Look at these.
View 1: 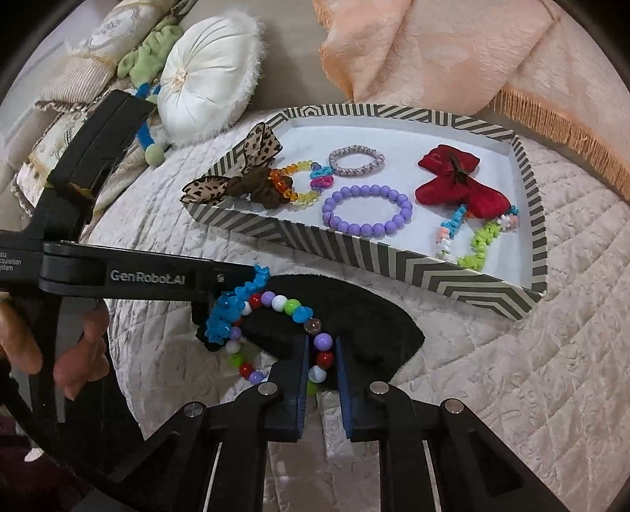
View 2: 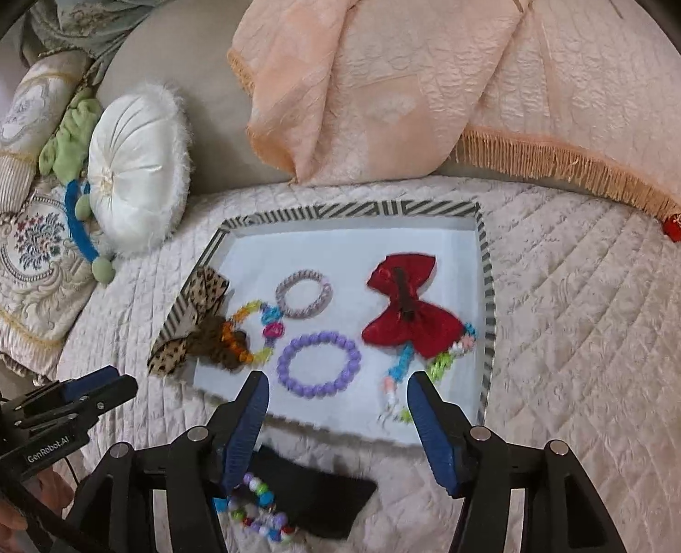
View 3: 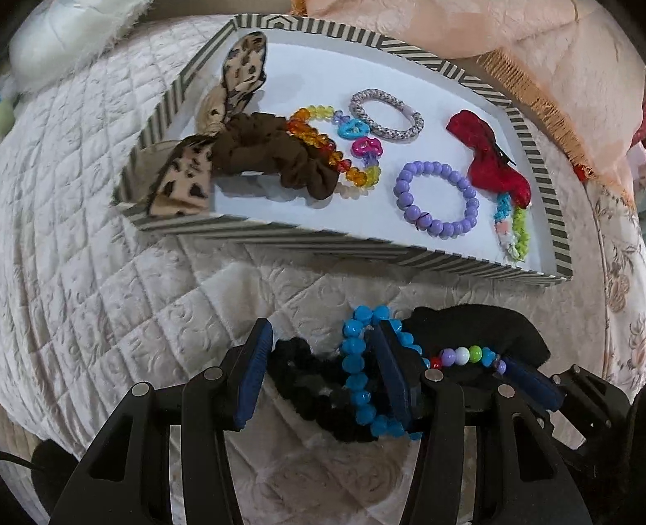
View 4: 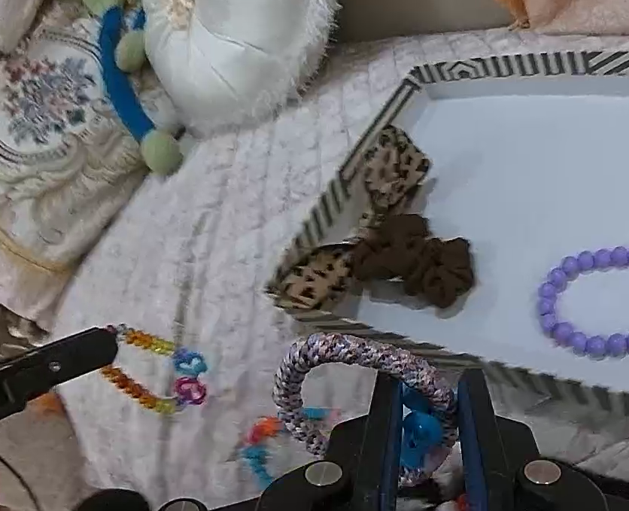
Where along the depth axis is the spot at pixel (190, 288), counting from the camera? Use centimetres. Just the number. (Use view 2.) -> 28.3
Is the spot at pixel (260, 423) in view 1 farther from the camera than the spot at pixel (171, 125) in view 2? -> No.
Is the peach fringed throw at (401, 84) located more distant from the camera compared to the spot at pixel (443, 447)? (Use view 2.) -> Yes.
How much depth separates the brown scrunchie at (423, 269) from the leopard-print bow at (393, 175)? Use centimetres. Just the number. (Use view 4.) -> 4.5
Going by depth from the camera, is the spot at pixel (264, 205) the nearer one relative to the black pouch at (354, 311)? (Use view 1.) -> No.
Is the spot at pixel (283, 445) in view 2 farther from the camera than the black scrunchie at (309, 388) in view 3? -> Yes.
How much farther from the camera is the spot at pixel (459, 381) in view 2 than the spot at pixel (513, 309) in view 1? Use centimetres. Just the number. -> 8.4
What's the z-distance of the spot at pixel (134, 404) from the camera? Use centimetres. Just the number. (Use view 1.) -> 14.9
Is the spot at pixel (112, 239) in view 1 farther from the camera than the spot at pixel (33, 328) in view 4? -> No.
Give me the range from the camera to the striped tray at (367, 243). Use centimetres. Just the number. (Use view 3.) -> 11.0
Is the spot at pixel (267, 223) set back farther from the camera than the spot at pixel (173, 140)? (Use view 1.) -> No.
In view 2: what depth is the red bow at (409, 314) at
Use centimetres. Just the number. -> 21.8
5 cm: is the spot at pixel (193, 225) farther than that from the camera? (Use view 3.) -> Yes.
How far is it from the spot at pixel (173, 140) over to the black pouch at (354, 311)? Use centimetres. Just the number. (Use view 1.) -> 65.7
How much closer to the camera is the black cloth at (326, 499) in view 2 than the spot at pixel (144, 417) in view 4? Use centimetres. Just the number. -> 21.0
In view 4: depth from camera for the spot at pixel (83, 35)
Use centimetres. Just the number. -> 69.7
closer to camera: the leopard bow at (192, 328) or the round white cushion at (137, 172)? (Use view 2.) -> leopard bow
